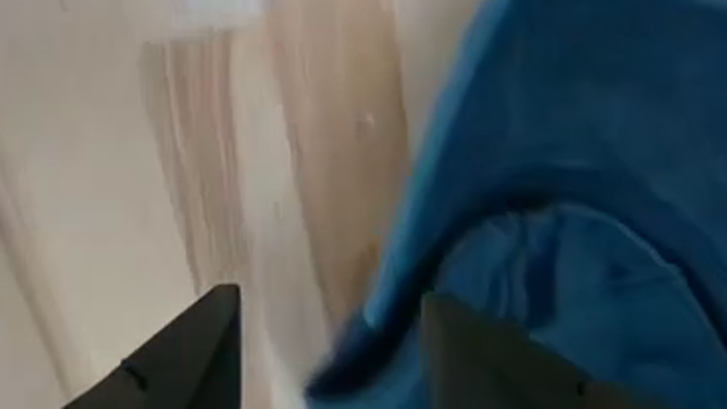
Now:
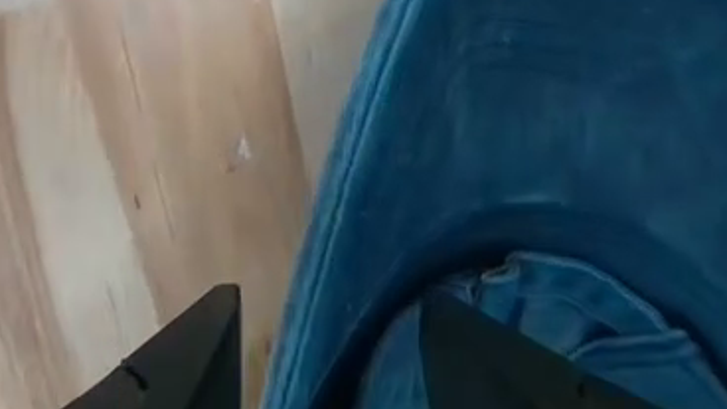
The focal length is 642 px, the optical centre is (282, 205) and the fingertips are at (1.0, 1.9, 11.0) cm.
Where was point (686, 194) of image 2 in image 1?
[687, 170]
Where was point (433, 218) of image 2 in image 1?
[496, 170]
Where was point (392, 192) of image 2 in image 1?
[465, 157]
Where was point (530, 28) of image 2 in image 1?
[571, 42]
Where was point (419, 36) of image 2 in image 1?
[491, 54]
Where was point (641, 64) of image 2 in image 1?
[654, 73]
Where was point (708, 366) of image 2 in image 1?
[691, 291]
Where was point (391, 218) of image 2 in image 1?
[464, 174]
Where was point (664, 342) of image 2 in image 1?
[661, 276]
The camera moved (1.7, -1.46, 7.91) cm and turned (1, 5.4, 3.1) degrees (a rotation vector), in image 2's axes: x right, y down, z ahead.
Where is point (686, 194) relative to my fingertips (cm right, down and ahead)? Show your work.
Same point in image 1: (687, 170)
Lens distortion: small
Corrected for the turn = (687, 170) rotated by (-1, -5.4, -3.1) degrees = (605, 164)
Disparity in x = 605 - 686 = -81 px
Pixels from centre = 605 - 282 = 323 px
Depth = (focal length * move right - pixels from centre * move ahead) / disparity = (642 * 1.7 - 323 * 7.91) / (-81) = (1091.4 - 2554.93) / (-81) = -1463.53 / (-81) = 18.1 cm
Right of the camera ~ 11.6 cm
Down from the camera ~ -0.3 cm
Offset = (right, down, depth) - fingertips = (11.6, -0.3, 18.1) - (1.0, 1.9, 11.0) = (10.6, -2.2, 7.1) cm
Is that point where the fingertips would close? no
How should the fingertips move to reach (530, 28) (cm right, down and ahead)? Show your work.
Same point in image 1: (571, 42)
Lens distortion: small
Corrected for the turn = (571, 42) rotated by (-1, -5.4, -3.1) degrees = (492, 46)
Disparity in x = 492 - 530 = -38 px
Pixels from centre = 492 - 282 = 210 px
Depth = (focal length * move right - pixels from centre * move ahead) / disparity = (642 * 1.7 - 210 * 7.91) / (-38) = (1091.4 - 1661.1) / (-38) = -569.7 / (-38) = 15.0 cm
Right of the camera = (x - centre x) * depth / focal length = (530 - 282) * 15.0 / 642 = 5.8 cm
Down from the camera = (y - centre y) * depth / focal length = (28 - 205) * 15.0 / 642 = -4.1 cm
Offset = (right, down, depth) - fingertips = (5.8, -4.1, 15.0) - (1.0, 1.9, 11.0) = (4.8, -6.0, 4.0) cm
Is that point where the fingertips would close? no
